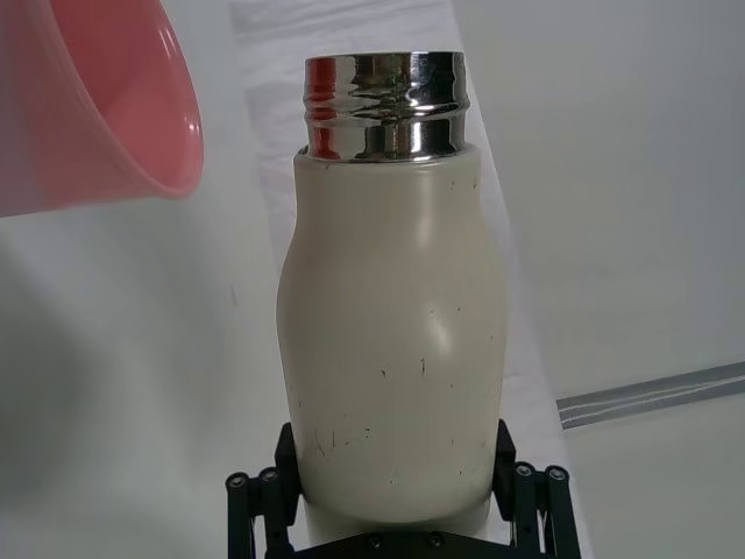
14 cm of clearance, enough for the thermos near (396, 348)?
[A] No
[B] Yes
[B] Yes
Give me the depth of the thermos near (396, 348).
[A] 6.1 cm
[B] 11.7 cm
[B] 11.7 cm
